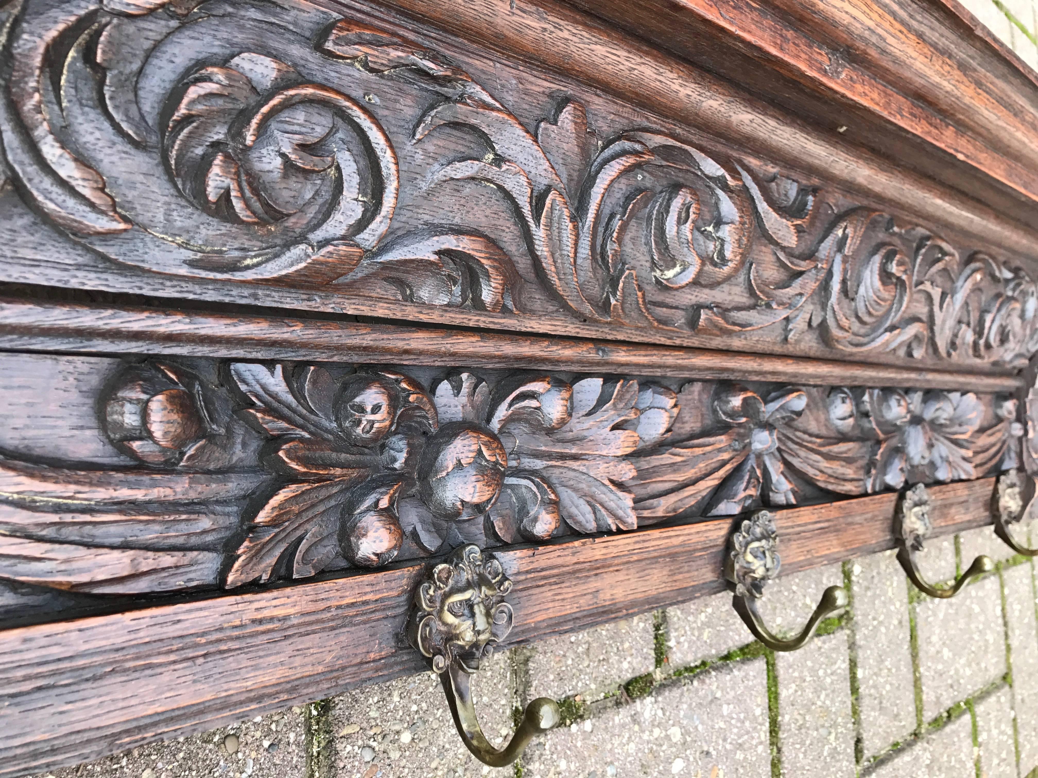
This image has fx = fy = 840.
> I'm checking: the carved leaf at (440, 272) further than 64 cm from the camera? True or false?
false
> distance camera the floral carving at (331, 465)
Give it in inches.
13.1
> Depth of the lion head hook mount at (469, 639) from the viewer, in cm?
35.0
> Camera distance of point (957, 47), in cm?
46.4
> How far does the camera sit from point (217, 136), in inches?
11.8
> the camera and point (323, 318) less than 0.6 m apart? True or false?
true
